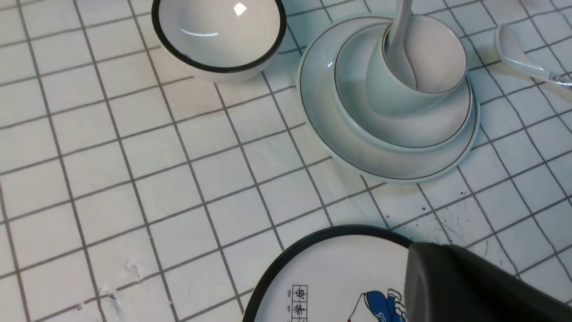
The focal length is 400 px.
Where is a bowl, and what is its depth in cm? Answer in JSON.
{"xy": [221, 35], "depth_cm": 38.0}
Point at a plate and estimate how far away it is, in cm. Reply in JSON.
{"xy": [388, 166], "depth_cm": 36.7}
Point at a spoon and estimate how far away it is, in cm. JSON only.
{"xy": [509, 50], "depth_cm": 43.8}
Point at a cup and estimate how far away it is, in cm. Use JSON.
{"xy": [435, 52], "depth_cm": 34.2}
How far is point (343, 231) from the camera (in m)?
0.332
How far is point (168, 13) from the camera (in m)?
0.349
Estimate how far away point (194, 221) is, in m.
0.332
